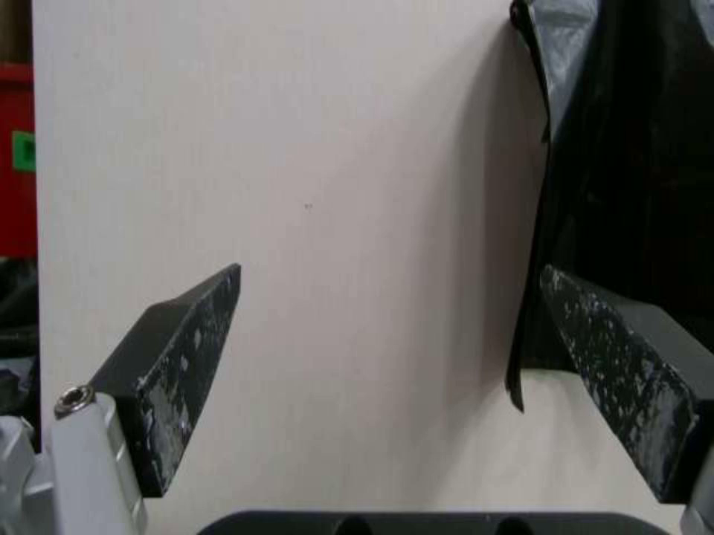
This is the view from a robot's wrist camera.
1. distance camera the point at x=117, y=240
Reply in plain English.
Looks like 0.373 m.
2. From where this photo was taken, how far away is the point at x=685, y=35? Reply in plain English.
Roughly 0.323 m.
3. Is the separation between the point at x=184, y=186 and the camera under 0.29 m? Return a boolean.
false
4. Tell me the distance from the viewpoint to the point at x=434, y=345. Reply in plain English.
I'd estimate 0.414 m.
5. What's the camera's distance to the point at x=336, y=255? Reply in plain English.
The camera is 0.392 m from the point at x=336, y=255.
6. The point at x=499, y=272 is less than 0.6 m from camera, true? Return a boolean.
true
